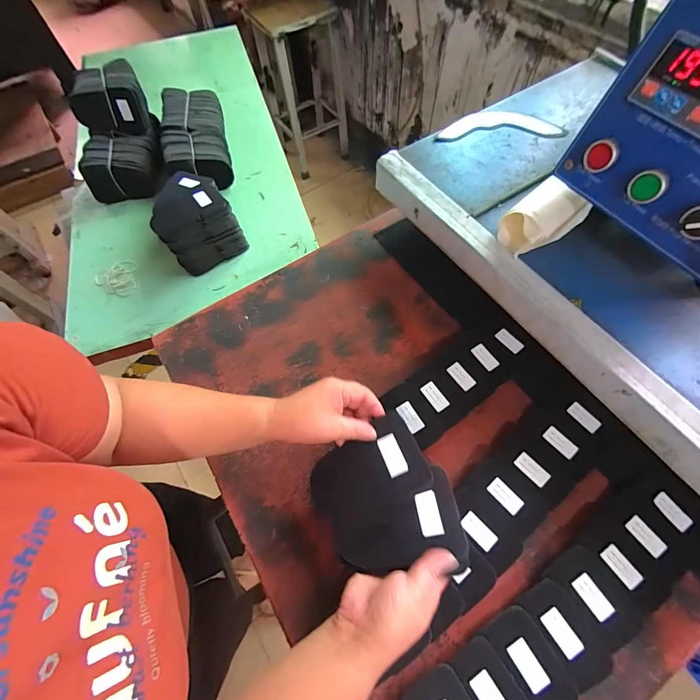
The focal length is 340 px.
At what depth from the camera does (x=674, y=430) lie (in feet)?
1.12

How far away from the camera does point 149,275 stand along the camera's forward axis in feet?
2.31

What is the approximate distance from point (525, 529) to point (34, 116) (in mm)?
2942

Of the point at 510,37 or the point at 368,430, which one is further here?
the point at 510,37

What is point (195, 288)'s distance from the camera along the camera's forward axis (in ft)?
2.26

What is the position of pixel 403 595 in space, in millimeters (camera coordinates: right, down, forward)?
(47, 216, 298)

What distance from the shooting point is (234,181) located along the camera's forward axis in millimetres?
806

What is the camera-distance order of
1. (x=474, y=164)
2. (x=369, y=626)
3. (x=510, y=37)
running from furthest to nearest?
1. (x=510, y=37)
2. (x=474, y=164)
3. (x=369, y=626)

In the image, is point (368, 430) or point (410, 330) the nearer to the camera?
point (368, 430)

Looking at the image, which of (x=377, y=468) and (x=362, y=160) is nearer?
(x=377, y=468)

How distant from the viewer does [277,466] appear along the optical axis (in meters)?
0.46

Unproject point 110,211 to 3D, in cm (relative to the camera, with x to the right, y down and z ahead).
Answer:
(-55.6, -32.1, 78.7)

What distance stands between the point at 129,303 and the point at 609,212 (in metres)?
0.79

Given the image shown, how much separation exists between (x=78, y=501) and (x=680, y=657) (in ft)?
1.95

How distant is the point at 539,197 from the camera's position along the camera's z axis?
0.43 metres

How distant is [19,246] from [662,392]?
2.21m

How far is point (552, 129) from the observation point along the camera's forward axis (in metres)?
0.55

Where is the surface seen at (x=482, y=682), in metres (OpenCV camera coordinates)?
(0.135, 0.340, 0.346)

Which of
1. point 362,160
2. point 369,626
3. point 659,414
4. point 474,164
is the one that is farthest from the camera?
point 362,160

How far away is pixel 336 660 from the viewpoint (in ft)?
0.93

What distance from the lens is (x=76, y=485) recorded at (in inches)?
9.53

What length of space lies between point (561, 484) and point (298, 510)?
1.092 feet

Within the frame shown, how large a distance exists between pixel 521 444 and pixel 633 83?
39.3cm
